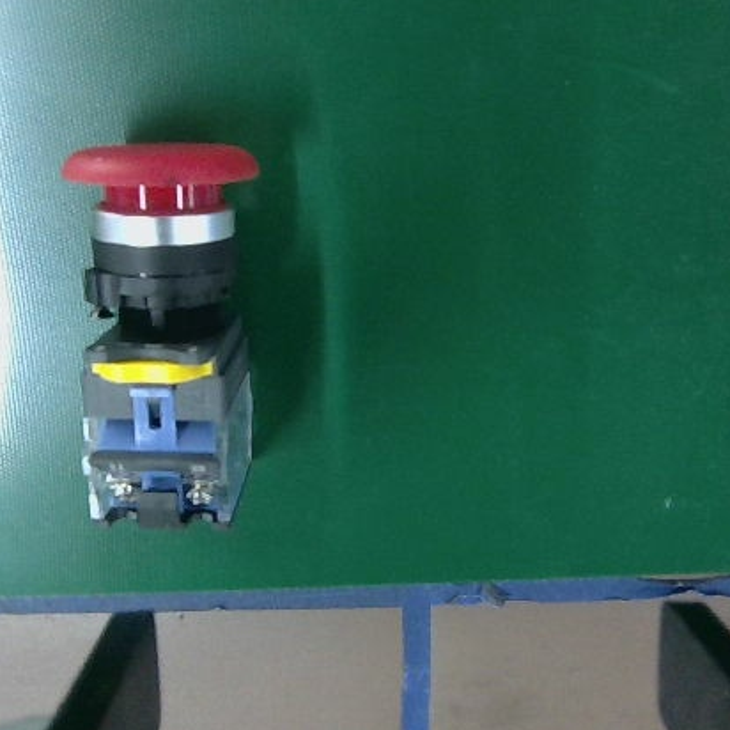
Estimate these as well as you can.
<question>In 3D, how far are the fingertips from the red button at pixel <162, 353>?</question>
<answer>Roughly 7.0 centimetres.</answer>
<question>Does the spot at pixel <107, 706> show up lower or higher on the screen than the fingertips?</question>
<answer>Lower.</answer>
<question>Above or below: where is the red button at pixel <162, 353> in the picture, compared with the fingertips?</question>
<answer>Above.</answer>
